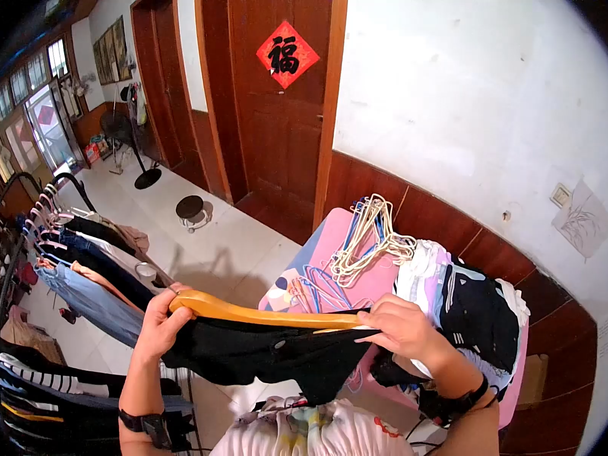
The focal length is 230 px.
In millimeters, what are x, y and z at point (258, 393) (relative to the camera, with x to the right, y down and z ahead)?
(-271, 968, 1100)

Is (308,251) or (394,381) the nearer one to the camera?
(394,381)

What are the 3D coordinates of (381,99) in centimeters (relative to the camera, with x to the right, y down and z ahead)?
(28.9, -48.7, 74.6)

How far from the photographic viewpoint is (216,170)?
6.079ft

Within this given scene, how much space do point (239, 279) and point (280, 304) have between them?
100.4cm

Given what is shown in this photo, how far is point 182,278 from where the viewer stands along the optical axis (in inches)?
67.46

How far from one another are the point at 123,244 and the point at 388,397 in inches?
36.58

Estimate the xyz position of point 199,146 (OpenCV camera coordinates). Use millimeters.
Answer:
(-885, -710, 1769)

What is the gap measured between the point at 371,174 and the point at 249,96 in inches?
42.90

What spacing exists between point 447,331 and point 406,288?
0.239m

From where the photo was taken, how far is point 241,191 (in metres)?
2.041

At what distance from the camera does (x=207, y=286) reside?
1.668 metres

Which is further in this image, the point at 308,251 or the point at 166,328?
the point at 308,251

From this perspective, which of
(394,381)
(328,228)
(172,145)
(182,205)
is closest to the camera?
(394,381)

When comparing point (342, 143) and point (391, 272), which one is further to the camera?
point (342, 143)

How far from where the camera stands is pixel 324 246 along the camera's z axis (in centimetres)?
92.7

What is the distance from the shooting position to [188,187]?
2.408 metres

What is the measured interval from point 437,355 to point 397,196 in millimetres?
884

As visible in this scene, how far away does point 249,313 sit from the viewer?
0.276 m

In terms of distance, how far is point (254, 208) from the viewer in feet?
6.792

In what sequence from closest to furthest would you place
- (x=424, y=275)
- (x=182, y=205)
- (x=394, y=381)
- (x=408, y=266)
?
1. (x=394, y=381)
2. (x=424, y=275)
3. (x=408, y=266)
4. (x=182, y=205)

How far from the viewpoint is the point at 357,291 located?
82.6 centimetres

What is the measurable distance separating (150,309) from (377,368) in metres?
0.658
